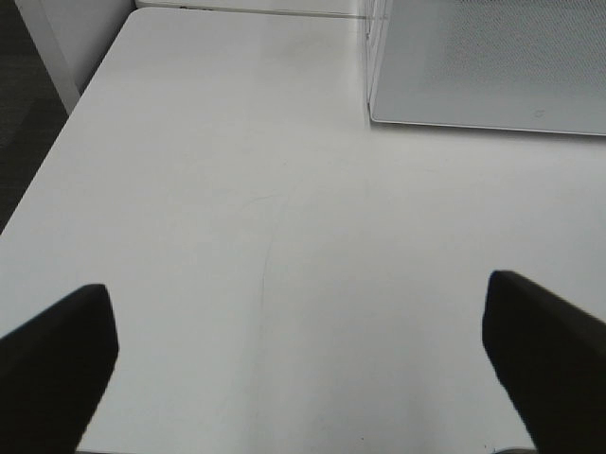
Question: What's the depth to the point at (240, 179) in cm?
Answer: About 49.4 centimeters

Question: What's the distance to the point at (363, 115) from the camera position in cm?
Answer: About 56.2 centimeters

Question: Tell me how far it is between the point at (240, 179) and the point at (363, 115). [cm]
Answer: About 17.4 centimeters

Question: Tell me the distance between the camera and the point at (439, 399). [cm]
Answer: About 35.4 centimeters

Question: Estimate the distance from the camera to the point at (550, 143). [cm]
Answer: About 53.4 centimeters

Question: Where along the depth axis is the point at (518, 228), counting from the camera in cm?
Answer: About 45.7 centimeters

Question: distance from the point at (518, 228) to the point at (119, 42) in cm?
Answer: About 56.0 centimeters

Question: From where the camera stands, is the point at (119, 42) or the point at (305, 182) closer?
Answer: The point at (305, 182)

